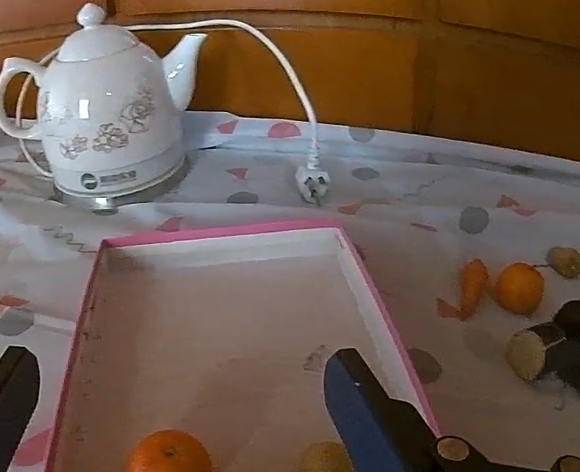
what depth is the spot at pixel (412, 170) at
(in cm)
50.3 centimetres
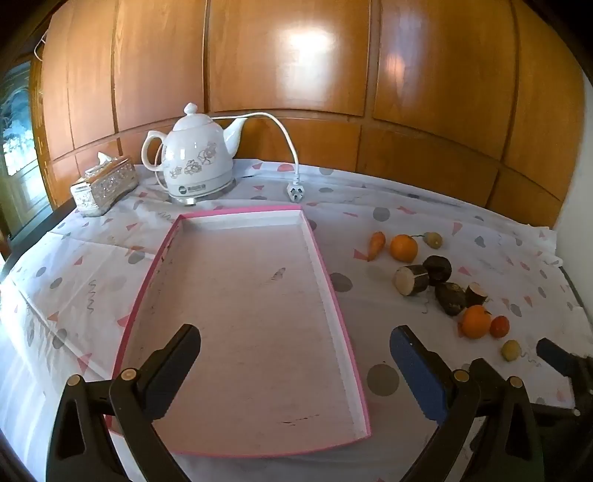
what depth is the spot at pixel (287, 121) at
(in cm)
44.7 centimetres
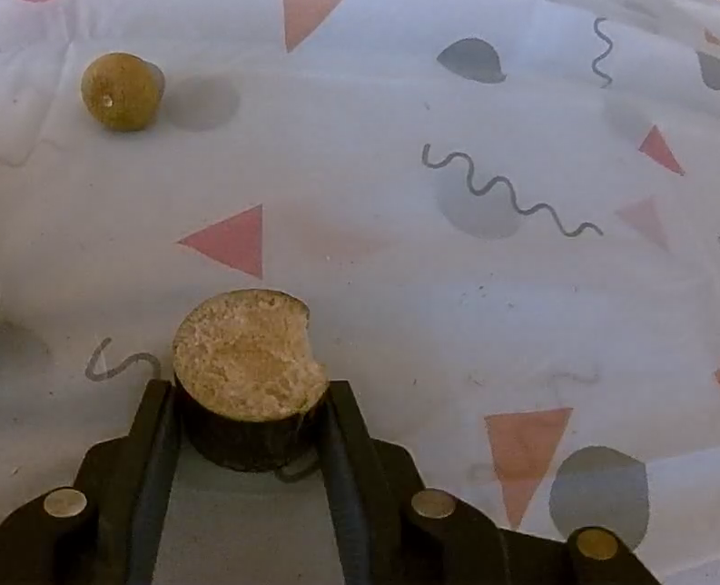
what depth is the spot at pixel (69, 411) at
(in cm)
11.2 centimetres
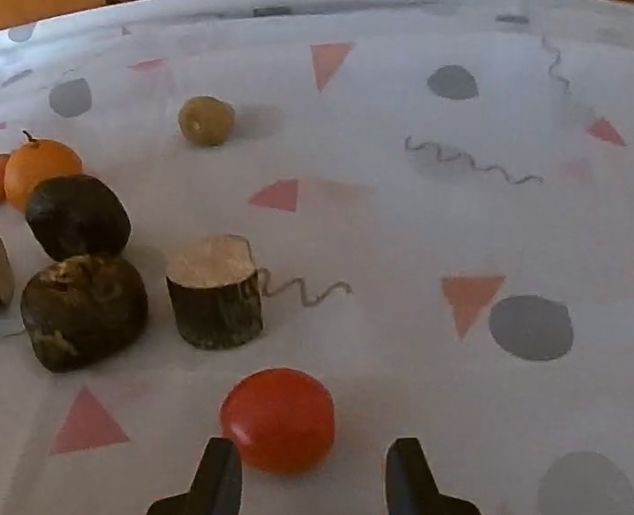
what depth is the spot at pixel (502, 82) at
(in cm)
29.6 centimetres
